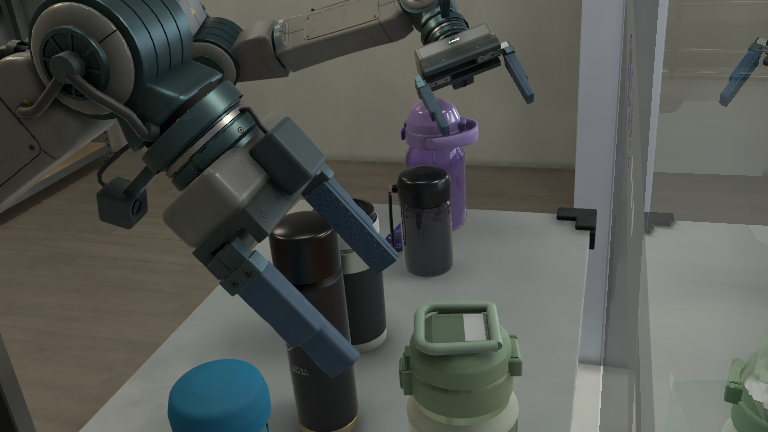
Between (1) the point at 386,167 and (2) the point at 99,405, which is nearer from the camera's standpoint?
(2) the point at 99,405

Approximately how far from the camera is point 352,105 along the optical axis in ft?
11.195

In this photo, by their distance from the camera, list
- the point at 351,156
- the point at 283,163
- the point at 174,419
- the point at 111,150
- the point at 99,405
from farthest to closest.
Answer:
1. the point at 111,150
2. the point at 351,156
3. the point at 99,405
4. the point at 174,419
5. the point at 283,163

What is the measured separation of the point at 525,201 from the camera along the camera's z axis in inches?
116.28

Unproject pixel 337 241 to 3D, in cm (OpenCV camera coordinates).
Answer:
(-4.2, 2.3, 64.4)

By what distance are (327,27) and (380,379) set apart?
550 mm

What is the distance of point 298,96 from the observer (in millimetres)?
3476

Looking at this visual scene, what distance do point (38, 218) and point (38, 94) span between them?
10.140 feet

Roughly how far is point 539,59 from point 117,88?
2863 millimetres

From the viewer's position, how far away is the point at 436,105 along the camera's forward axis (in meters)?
0.950

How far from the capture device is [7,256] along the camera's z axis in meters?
2.861

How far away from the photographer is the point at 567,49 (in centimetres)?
300.9

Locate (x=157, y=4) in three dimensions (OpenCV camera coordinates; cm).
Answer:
(-12.8, -11.9, 40.1)

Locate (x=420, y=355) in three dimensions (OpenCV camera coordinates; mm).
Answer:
(23, 88, 450)

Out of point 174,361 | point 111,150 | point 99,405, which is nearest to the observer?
point 174,361

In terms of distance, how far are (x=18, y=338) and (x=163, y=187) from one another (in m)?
1.232

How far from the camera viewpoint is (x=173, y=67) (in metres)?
0.413

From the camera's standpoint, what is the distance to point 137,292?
2.518 metres

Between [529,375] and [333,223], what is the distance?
1.256 feet

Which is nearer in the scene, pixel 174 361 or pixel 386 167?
pixel 174 361

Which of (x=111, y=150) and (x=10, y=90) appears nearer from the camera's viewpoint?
(x=10, y=90)

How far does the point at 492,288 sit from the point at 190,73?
0.617 metres

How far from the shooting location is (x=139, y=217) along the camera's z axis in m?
0.471
